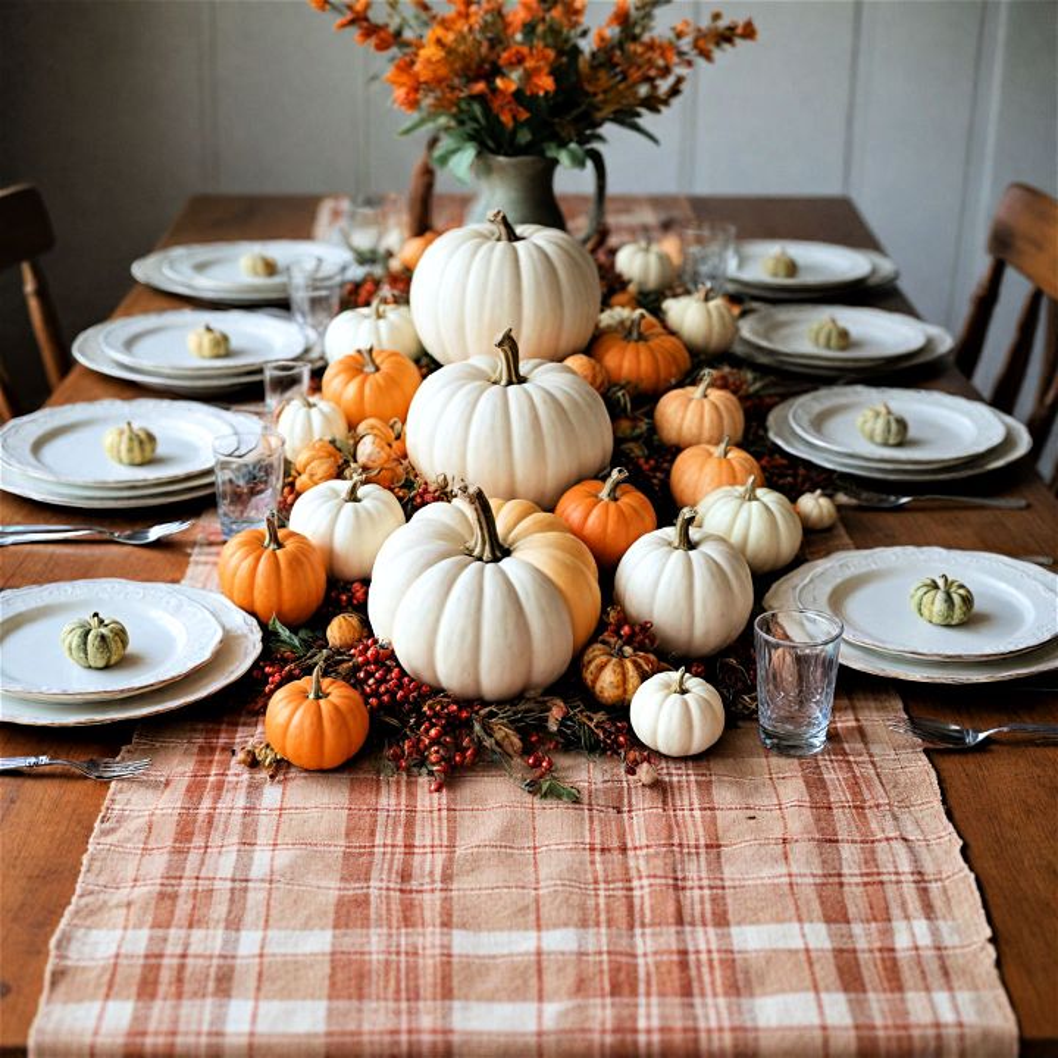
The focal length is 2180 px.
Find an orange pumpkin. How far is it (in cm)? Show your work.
Pixel: (274, 573)
Endpoints: (222, 548), (322, 598)
Size in pixels = √((322 - 222)² + (598 - 548)²) = 112 px
Physical size ≈ 8.6 cm
Depth = focal length × physical size / size in pixels = 2180 × 8.6 / 112 = 167.4 cm
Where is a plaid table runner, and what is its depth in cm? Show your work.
Pixel: (523, 904)
Endpoints: (68, 911), (979, 904)
Size in pixels = √((979 - 68)² + (911 - 904)²) = 911 px
Physical size ≈ 57.8 cm
Depth = focal length × physical size / size in pixels = 2180 × 57.8 / 911 = 138.3 cm
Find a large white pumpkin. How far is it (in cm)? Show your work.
Pixel: (468, 606)
Endpoints: (390, 537), (553, 681)
Size in pixels = √((553 - 390)² + (681 - 537)²) = 217 px
Physical size ≈ 15.5 cm
Depth = focal length × physical size / size in pixels = 2180 × 15.5 / 217 = 155.7 cm
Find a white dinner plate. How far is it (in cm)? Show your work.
Pixel: (897, 472)
Endpoints: (770, 437), (1020, 457)
Size in pixels = √((1020 - 770)² + (457 - 437)²) = 251 px
Physical size ≈ 23.4 cm
Depth = focal length × physical size / size in pixels = 2180 × 23.4 / 251 = 203.2 cm
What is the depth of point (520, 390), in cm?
178.5
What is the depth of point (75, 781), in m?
1.510
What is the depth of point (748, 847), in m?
1.446
